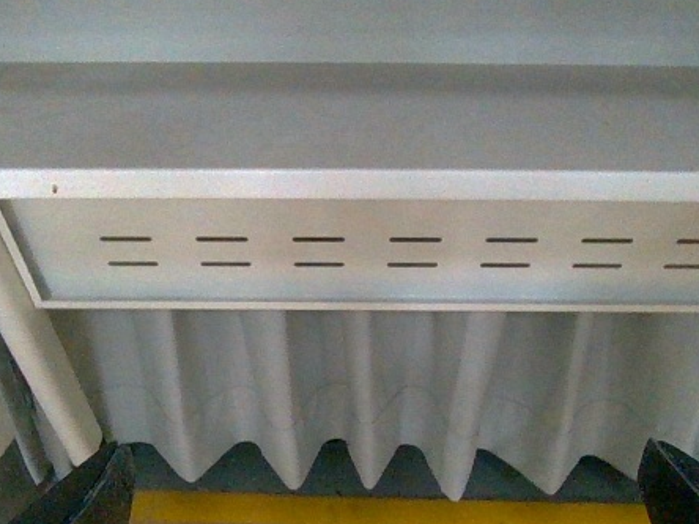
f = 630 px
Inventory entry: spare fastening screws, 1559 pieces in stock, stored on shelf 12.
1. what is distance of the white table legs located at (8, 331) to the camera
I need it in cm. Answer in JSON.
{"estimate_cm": 55.2}
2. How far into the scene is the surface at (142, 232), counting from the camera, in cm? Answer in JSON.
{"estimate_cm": 55.5}
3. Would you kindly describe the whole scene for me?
A pale, table-like surface has a panel beneath its front edge with two rows of dark slots. Below the panel hangs a whitish, pleated cloth with a wavy lower edge, and a yellow strip runs along the bottom. A pale slanted leg is on the left, and dark gripper tips show in the lower corners.
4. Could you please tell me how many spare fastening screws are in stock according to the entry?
The entry lists 1559 pieces in stock.
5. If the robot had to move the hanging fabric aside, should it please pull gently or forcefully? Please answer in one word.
Gently
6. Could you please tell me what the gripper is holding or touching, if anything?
The gripper does not appear to be holding anything.
